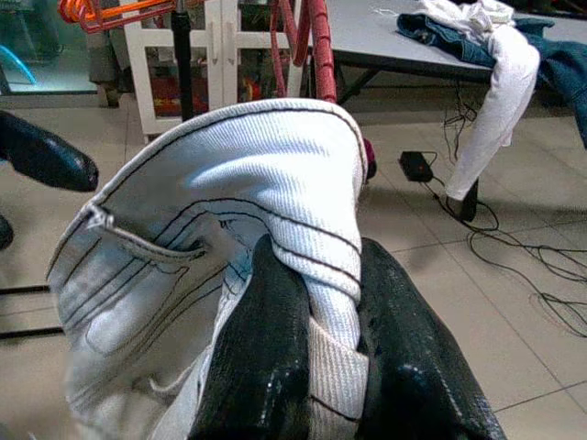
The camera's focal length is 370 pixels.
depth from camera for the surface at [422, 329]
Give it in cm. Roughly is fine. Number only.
6
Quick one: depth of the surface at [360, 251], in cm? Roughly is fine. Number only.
7
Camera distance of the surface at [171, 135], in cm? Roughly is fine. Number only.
8
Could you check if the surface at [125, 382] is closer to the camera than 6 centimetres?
No.
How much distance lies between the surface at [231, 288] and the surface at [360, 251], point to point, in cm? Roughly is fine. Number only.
5
